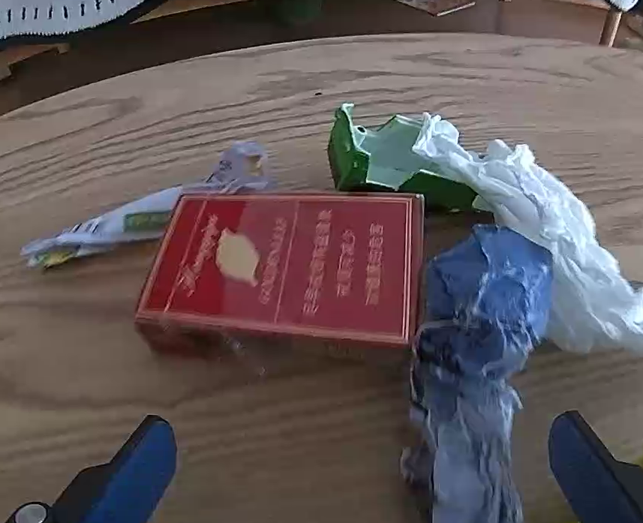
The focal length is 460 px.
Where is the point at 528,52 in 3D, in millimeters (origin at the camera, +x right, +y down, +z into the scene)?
(142, -149, 277)

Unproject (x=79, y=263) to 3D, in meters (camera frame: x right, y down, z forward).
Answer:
(-0.102, -0.001, 0.176)

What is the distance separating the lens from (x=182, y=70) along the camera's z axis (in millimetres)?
263

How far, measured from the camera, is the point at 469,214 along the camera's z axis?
18.5 centimetres

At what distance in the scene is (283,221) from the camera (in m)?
0.150

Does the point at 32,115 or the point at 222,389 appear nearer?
the point at 222,389

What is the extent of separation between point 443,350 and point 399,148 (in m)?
0.079

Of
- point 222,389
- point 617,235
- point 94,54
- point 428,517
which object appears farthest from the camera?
point 94,54

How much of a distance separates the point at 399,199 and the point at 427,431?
0.076 meters

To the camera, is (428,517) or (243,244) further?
(243,244)

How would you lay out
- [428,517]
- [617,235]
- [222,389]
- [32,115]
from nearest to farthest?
[428,517]
[222,389]
[617,235]
[32,115]

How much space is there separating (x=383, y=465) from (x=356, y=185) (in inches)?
3.66

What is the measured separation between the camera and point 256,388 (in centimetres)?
14.3

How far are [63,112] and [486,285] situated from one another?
0.263m

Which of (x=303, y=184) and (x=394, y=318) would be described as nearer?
(x=394, y=318)

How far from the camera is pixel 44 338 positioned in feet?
0.507

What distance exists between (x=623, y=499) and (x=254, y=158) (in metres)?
0.165

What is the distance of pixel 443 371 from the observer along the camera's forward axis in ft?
0.381

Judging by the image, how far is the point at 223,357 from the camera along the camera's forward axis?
0.149m

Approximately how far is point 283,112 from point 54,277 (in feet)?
0.448

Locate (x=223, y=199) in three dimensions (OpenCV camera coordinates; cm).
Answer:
(-3.4, -2.2, 15.8)

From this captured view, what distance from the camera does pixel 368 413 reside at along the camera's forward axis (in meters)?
0.137

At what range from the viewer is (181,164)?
208 millimetres
